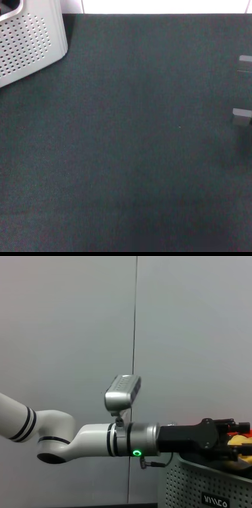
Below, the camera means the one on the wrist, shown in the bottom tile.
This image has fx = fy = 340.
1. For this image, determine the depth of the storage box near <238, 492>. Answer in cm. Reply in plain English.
54.7 centimetres from the camera.
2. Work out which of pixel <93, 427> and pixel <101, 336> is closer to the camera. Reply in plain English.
Pixel <93, 427> is in front.
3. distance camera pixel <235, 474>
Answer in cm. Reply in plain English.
Close to 55.2 centimetres.
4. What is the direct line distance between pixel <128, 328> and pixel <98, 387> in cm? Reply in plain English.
15.7 centimetres or so.
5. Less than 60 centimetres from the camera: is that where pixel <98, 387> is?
Nope
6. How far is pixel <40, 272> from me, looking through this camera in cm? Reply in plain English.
It's about 77.8 centimetres away.
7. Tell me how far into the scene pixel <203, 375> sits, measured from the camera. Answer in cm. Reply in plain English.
Pixel <203, 375> sits about 83.8 centimetres away.
